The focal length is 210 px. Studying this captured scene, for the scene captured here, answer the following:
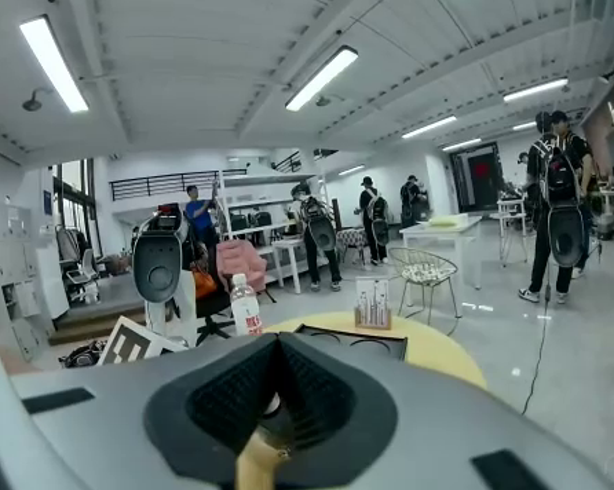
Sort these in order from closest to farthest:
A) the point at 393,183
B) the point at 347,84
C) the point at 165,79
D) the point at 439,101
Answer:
the point at 165,79 → the point at 347,84 → the point at 439,101 → the point at 393,183

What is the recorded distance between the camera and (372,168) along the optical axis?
16.289 feet

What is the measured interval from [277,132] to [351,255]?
286.1 cm

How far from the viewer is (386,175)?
4831 mm

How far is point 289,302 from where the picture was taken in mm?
2612

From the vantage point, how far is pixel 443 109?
3.487 meters

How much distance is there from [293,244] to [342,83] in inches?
95.34

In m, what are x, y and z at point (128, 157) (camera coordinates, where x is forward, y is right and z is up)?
(4.710, -5.377, 2.643)

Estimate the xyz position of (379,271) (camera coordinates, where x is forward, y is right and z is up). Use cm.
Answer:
(329.4, 115.8, -43.2)

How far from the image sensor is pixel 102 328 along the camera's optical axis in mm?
1883

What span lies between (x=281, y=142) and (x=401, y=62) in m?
2.552

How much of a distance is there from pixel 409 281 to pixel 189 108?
3352mm

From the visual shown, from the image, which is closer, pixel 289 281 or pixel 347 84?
pixel 347 84

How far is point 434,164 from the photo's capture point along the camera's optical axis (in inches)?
174.88

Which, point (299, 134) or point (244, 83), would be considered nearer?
point (244, 83)

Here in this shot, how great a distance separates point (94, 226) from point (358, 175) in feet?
26.703

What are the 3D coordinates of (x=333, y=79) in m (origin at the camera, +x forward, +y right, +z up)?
(2.390, 0.420, 2.254)

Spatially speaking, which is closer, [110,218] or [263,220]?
[263,220]

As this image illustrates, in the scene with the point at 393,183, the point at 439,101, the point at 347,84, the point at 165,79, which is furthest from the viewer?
the point at 393,183

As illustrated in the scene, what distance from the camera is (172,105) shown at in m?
2.112

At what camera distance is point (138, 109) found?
1.899 meters

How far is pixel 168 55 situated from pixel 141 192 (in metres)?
5.289

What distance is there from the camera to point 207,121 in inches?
110.65
